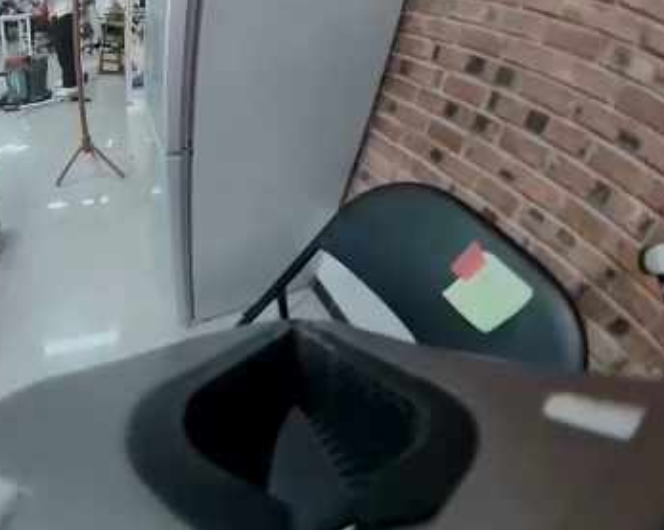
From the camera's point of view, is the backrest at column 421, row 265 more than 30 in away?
No
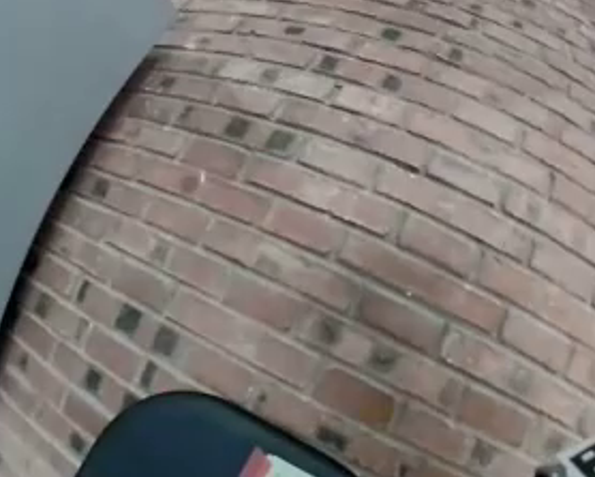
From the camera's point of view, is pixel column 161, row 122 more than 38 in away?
No
